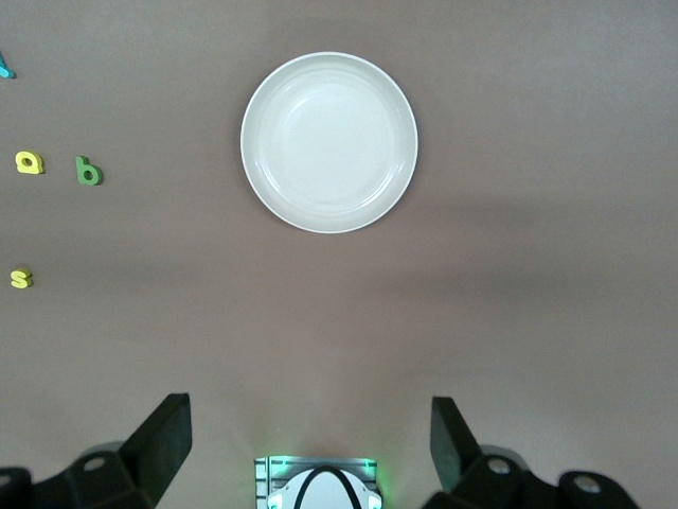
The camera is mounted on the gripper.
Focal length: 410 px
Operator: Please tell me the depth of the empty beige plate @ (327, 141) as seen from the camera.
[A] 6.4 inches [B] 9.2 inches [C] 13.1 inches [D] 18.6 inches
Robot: D
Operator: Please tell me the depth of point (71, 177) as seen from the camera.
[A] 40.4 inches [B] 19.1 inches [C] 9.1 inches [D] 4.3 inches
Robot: B
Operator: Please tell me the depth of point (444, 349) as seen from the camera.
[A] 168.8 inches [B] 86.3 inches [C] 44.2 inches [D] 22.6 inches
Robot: D
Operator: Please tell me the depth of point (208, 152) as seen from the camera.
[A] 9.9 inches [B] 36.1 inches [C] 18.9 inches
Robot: C
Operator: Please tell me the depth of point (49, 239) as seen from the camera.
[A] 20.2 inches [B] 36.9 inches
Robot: A
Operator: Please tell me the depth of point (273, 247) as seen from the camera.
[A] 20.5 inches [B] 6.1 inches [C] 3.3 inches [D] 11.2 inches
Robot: A
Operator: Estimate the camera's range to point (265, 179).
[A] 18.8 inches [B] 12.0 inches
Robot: A
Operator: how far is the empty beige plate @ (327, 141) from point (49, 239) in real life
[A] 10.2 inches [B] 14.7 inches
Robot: B
